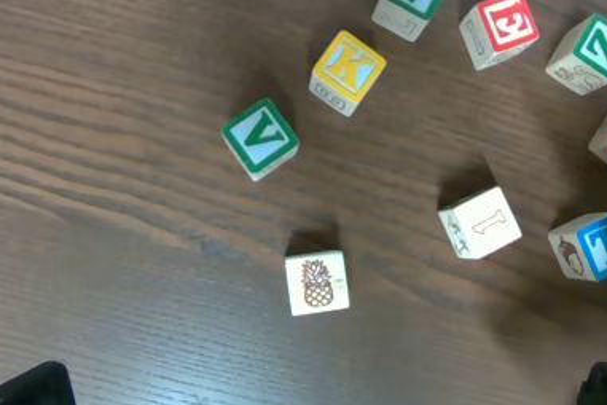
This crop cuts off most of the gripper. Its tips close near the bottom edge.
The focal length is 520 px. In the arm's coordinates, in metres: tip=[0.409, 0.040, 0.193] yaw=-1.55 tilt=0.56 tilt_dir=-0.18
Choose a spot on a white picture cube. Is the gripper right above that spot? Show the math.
White picture cube: at (480, 220)
Going straight down, the gripper lands at: (276, 303)
Error right in the image ~ 0.107 m
Error up in the image ~ 0.047 m
Image right, in the arm's axes = (cos(yaw), sin(yaw)) = (cos(-1.55), sin(-1.55)) = (0.021, -1.000)
Image up, in the arm's axes = (-sin(yaw), cos(yaw)) = (1.000, 0.021)
Move = error right * image right + error up * image up = 0.107 * (0.021, -1.000) + 0.047 * (1.000, 0.021) = (0.049, -0.106) m
Target = tip + move = (0.409, 0.040) + (0.049, -0.106) = (0.458, -0.066) m
Distance to move = sqrt(0.049**2 + (-0.106)**2) = 0.117 m
Lined up (within 0.02 m)? 0.117 >= 0.02, so no
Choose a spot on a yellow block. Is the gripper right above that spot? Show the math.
Yellow block: at (348, 67)
Going straight down, the gripper lands at: (276, 303)
Error right in the image ~ 0.035 m
Error up in the image ~ 0.126 m
Image right, in the arm's axes = (cos(yaw), sin(yaw)) = (cos(-1.55), sin(-1.55)) = (0.021, -1.000)
Image up, in the arm's axes = (-sin(yaw), cos(yaw)) = (1.000, 0.021)
Move = error right * image right + error up * image up = 0.035 * (0.021, -1.000) + 0.126 * (1.000, 0.021) = (0.127, -0.032) m
Target = tip + move = (0.409, 0.040) + (0.127, -0.032) = (0.536, 0.008) m
Distance to move = sqrt(0.127**2 + (-0.032)**2) = 0.131 m
Lined up (within 0.02 m)? 0.131 >= 0.02, so no
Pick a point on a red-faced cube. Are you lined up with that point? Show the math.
Red-faced cube: at (497, 26)
Going straight down, the gripper lands at: (276, 303)
Error right in the image ~ 0.118 m
Error up in the image ~ 0.155 m
Image right, in the arm's axes = (cos(yaw), sin(yaw)) = (cos(-1.55), sin(-1.55)) = (0.021, -1.000)
Image up, in the arm's axes = (-sin(yaw), cos(yaw)) = (1.000, 0.021)
Move = error right * image right + error up * image up = 0.118 * (0.021, -1.000) + 0.155 * (1.000, 0.021) = (0.157, -0.115) m
Target = tip + move = (0.409, 0.040) + (0.157, -0.115) = (0.566, -0.075) m
Distance to move = sqrt(0.157**2 + (-0.115)**2) = 0.195 m
Lined up (within 0.02 m)? 0.195 >= 0.02, so no
